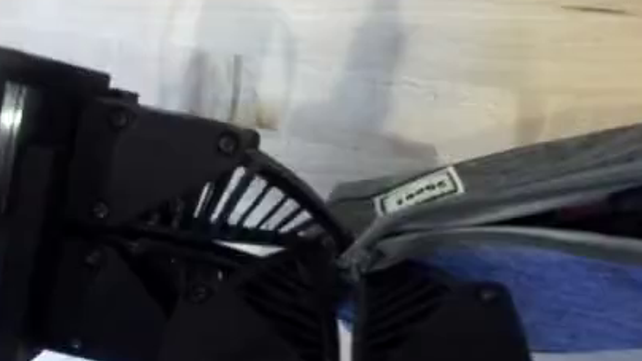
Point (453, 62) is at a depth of 33 centimeters.
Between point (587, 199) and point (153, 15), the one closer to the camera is point (587, 199).
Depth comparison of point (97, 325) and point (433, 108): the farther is point (433, 108).
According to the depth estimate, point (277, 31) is 38 centimeters from the camera.
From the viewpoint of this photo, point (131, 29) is 44 centimeters away.
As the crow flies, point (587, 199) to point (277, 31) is 25 centimeters.
